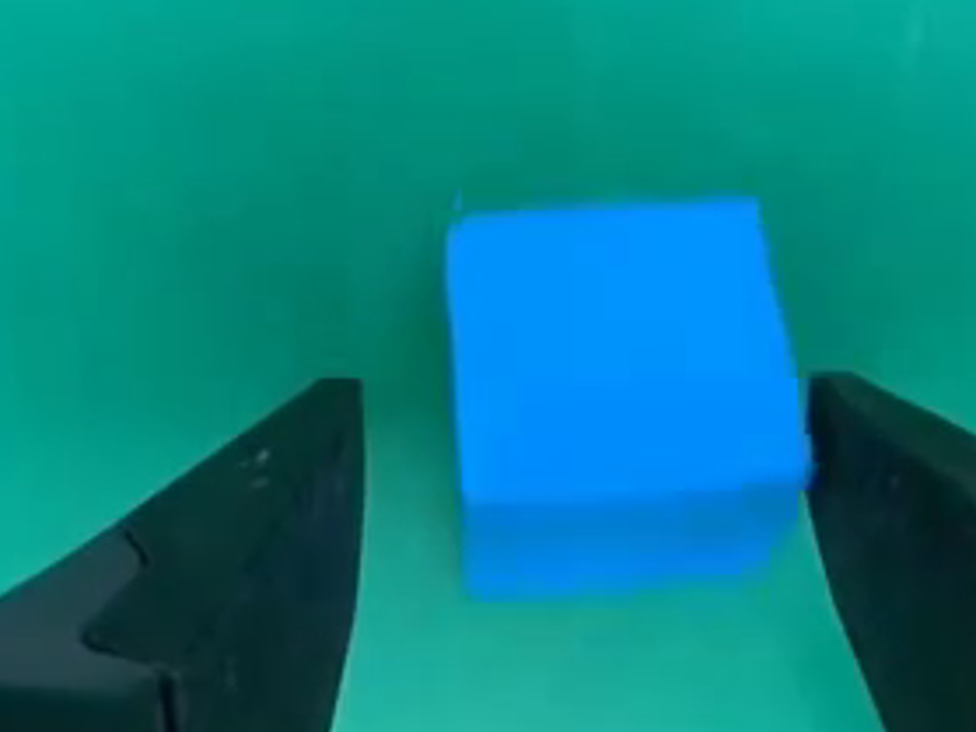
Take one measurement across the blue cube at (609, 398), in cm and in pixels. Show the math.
Physical size ≈ 2.8 cm
Edge pixels: (454, 408), (800, 388)
Size in pixels = √((800 − 454)² + (408 − 388)²) = 347 px
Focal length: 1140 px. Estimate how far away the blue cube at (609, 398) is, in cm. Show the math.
Depth = focal length × physical size ÷ size in pixels = 1140 × 2.8 ÷ 347 = 9.2 cm
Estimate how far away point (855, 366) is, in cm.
11.0
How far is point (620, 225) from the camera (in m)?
0.099
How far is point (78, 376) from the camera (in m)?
0.107
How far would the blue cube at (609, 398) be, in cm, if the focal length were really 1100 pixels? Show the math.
Depth = focal length × physical size ÷ size in pixels = 1100 × 2.8 ÷ 347 = 8.9 cm
